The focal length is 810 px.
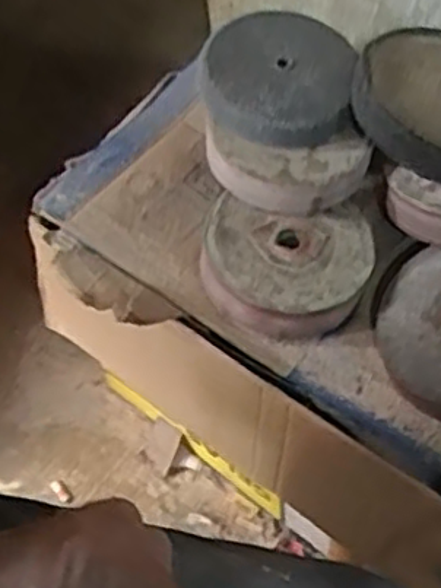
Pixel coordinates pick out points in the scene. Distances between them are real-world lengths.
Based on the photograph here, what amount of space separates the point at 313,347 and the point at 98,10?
3.914 ft

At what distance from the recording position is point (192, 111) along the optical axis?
0.857 metres

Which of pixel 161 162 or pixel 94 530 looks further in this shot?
pixel 161 162

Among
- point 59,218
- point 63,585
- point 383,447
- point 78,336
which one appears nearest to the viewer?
point 63,585

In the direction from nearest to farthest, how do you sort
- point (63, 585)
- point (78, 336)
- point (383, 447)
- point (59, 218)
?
point (63, 585) → point (383, 447) → point (59, 218) → point (78, 336)

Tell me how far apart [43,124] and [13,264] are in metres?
0.271

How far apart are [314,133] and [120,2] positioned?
1104 mm

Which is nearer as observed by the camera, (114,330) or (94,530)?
(94,530)

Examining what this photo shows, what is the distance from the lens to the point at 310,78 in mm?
744

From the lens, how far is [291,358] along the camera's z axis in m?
0.722

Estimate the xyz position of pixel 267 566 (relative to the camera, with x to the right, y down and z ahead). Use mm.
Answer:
(30, 173, 501)

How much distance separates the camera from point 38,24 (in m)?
1.727

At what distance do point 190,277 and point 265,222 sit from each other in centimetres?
8.6

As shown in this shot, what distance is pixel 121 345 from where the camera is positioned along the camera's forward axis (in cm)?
82.0

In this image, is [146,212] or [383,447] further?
[146,212]

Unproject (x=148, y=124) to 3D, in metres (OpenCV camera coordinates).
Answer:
(-0.074, -0.173, 0.860)

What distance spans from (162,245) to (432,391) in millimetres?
284

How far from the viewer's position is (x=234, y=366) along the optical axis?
0.709 metres

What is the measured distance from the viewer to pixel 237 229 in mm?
732

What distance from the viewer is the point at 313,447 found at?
2.260 ft

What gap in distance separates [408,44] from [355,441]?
362mm

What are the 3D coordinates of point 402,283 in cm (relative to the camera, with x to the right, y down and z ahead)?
(16.1, -0.9, 71.4)

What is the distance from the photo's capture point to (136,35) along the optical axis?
165.3cm
